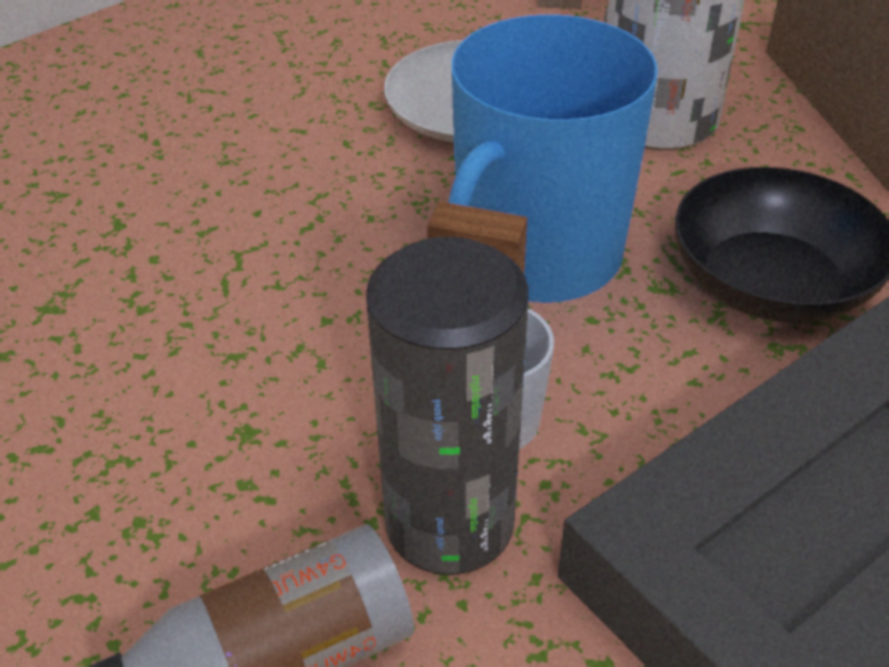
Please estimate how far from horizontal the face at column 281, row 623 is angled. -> ~27°
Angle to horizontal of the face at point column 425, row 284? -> ~0°
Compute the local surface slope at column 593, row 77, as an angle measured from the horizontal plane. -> ~88°
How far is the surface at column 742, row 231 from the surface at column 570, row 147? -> ~14.9 centimeters
